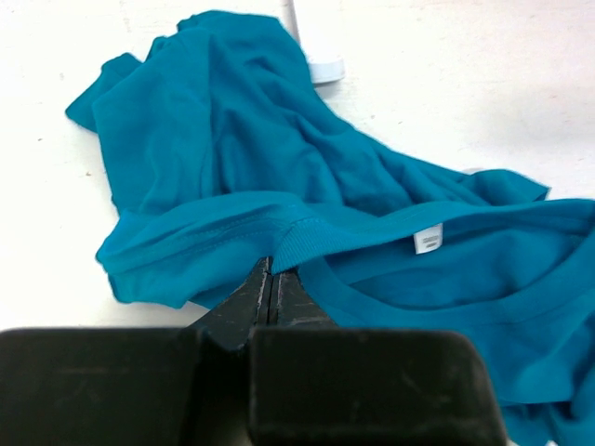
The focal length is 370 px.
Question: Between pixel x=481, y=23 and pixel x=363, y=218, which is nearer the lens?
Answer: pixel x=363, y=218

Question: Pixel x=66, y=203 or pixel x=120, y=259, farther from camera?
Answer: pixel x=66, y=203

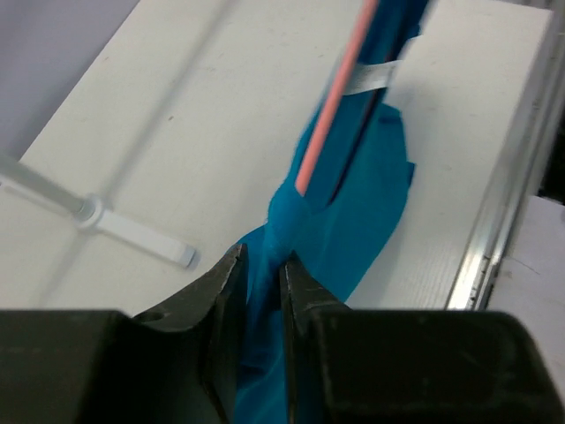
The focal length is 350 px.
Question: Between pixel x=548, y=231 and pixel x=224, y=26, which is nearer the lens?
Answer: pixel x=548, y=231

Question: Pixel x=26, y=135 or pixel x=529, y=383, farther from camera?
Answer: pixel x=26, y=135

